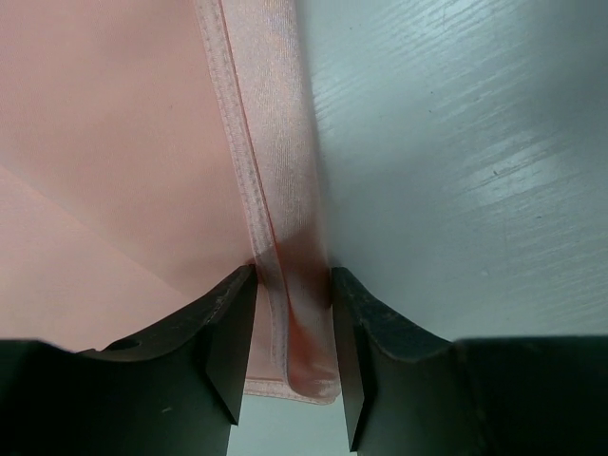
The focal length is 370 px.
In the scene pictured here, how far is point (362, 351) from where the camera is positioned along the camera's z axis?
0.243ft

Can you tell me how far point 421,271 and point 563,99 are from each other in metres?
0.073

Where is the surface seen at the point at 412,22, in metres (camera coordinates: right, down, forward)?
(0.033, -0.066, 0.115)

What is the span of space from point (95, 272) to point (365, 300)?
13.2cm

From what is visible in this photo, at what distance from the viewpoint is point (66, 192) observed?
0.158 metres

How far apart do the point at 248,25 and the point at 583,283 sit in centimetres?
14.8

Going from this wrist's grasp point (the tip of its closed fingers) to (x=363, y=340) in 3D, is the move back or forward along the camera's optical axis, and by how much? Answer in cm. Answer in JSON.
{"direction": "back", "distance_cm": 7.2}

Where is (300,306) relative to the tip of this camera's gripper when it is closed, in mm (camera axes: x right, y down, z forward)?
(3, 14, 5)

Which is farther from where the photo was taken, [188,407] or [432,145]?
[432,145]

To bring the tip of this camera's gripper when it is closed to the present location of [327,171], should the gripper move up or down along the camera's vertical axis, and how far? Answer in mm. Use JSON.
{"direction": "up", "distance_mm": 39}

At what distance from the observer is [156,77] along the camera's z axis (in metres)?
0.135

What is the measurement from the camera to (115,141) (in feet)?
0.478

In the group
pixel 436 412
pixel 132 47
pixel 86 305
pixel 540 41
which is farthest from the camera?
pixel 86 305

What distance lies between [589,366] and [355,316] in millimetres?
61

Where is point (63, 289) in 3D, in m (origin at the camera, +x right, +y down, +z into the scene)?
(-0.118, 0.027, 0.178)

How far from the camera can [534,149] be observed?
0.121 meters

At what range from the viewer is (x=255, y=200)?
0.470 feet

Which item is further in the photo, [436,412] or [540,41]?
[540,41]

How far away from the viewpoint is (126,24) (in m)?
0.129

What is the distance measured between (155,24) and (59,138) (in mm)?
63

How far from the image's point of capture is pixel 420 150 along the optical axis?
12.7cm

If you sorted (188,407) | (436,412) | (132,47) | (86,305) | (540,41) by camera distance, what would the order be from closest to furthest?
(436,412)
(188,407)
(540,41)
(132,47)
(86,305)

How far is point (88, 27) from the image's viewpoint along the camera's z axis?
132 millimetres

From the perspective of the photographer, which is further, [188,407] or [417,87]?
[417,87]

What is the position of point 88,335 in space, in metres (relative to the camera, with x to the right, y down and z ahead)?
(-0.109, 0.051, 0.185)

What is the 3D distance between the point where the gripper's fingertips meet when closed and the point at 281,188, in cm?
3.5

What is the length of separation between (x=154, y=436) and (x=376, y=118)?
0.360 ft
